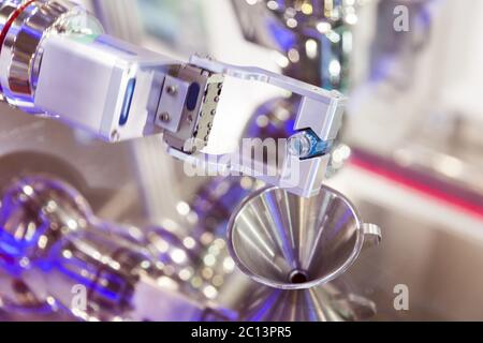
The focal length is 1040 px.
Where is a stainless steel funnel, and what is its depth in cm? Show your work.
Location: (297, 237)
Endpoints: (229, 240), (380, 235)
Span in the image = √((380 - 229)² + (240 - 235)²) = 151 px
Actual span ≈ 11.4 cm
Depth = focal length · actual span / span in the image = 1040 · 11.4 / 151 = 78.5 cm
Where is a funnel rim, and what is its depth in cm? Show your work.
Location: (307, 283)
Endpoints: (228, 243), (363, 244)
Span in the image = √((363 - 228)² + (244 - 243)²) = 135 px
Actual span ≈ 9.7 cm
Depth = focal length · actual span / span in the image = 1040 · 9.7 / 135 = 74.7 cm
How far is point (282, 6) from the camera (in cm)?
82.9
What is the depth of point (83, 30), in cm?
75.6
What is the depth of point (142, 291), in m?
0.845
